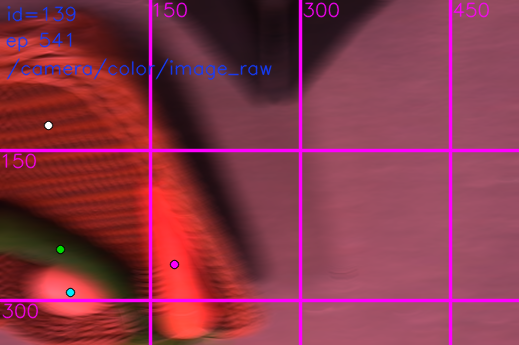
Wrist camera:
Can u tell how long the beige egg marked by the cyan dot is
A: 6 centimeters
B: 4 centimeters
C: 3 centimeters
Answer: A
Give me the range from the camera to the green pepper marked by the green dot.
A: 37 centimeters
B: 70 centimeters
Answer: A
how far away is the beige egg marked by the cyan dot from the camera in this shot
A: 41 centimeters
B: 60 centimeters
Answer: A
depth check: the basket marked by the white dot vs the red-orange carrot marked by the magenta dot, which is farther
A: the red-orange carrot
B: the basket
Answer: A
